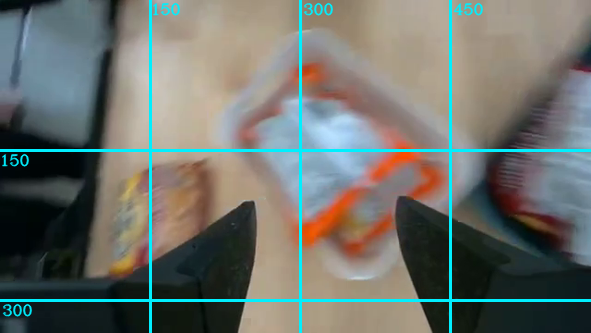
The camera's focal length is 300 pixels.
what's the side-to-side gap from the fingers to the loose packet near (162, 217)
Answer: Left 163 mm
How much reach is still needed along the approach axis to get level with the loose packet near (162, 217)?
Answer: Approx. 204 mm
